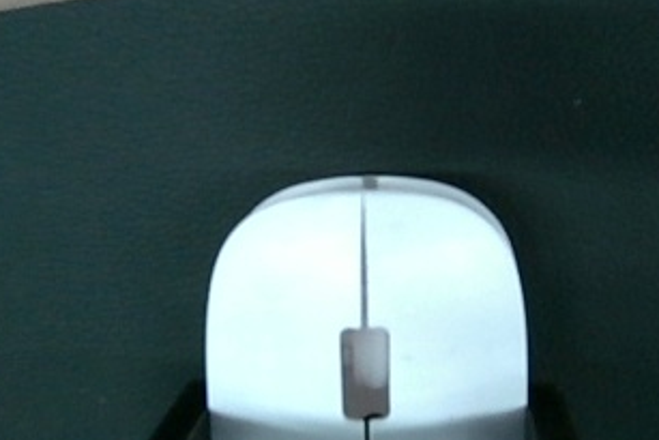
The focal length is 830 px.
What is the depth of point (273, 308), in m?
0.15
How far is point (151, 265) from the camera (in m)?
0.17
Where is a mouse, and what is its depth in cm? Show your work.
Position in the image: (365, 305)
Endpoints: (209, 410), (525, 407)
Size in pixels = sqrt((525 - 209)^2 + (410 - 407)^2) = 316 px
Physical size: about 5.7 cm
Distance from the camera = focal length * physical size / size in pixels = 830 * 5.7 / 316 = 15.0 cm
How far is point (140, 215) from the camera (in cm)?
16.4
